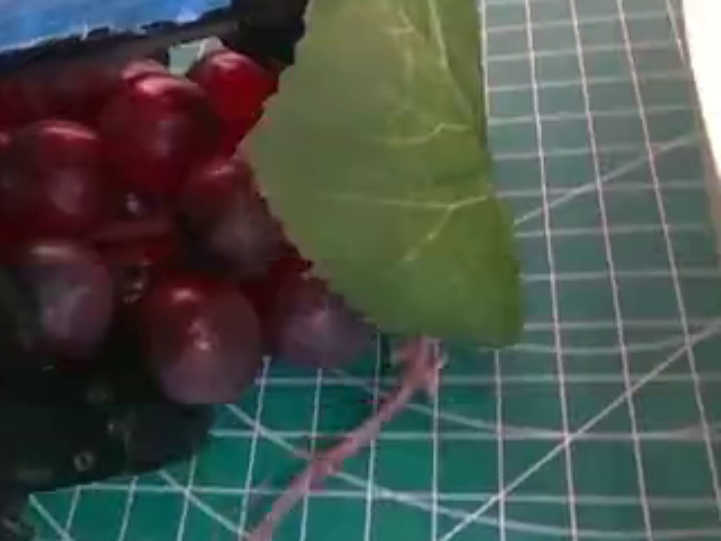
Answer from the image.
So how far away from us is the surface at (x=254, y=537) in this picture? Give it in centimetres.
13.2 centimetres
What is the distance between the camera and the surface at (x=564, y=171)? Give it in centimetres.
16.9 centimetres
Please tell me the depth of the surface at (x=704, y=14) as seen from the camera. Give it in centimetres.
10.6 centimetres
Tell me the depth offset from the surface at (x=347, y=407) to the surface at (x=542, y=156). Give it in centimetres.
3.0 centimetres
